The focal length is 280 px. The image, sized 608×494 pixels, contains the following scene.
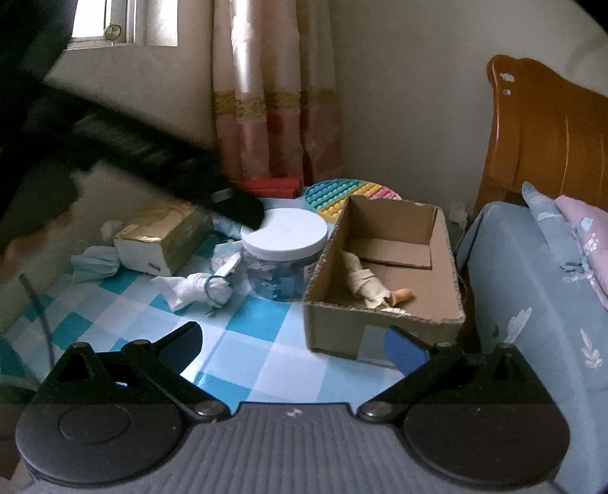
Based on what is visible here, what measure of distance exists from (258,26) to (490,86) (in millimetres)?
931

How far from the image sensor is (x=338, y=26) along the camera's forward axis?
2.775ft

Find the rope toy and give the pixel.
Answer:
[366,285]

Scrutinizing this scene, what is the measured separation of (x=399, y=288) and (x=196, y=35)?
74.1 centimetres

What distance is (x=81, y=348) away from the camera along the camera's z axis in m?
0.077

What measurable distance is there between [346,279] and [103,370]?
0.908 feet

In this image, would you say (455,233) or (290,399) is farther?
(455,233)

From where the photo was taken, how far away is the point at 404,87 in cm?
92.1

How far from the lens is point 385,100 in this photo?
3.205ft

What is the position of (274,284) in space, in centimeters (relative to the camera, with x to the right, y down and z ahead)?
(-2.3, 2.5, 30.5)

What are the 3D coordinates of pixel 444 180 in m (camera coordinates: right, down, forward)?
(0.641, -0.348, 1.075)

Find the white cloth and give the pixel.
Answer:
(197, 291)

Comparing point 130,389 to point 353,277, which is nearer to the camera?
point 130,389

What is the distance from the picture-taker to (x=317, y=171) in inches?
35.92

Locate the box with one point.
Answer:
(379,334)

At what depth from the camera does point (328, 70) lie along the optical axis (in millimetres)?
851

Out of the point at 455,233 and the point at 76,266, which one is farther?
the point at 455,233

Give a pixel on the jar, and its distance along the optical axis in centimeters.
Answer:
(282,243), 28.7 centimeters

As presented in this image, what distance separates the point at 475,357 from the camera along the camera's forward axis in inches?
3.39

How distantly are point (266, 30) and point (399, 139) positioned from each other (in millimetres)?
737

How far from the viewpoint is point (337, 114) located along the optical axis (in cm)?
102.4
